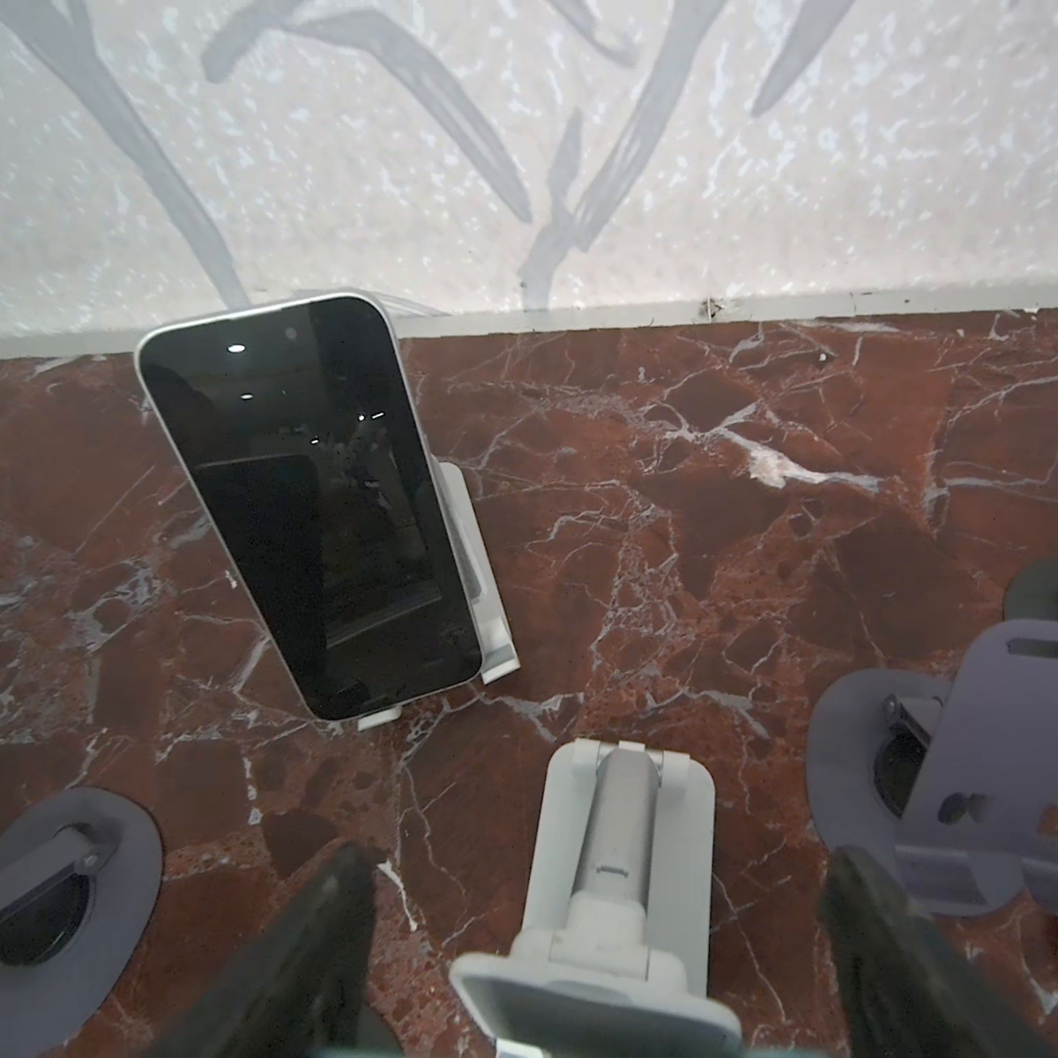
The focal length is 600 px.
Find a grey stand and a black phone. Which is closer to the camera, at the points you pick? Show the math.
Grey stand: pixel (1046, 740), depth ≈ 15.8 cm
Black phone: pixel (275, 387), depth ≈ 17.9 cm
Comparison: 15.8 < 17.9
Closer to the camera: grey stand
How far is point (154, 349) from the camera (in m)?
0.17
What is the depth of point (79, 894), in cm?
23.2
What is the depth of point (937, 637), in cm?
25.9
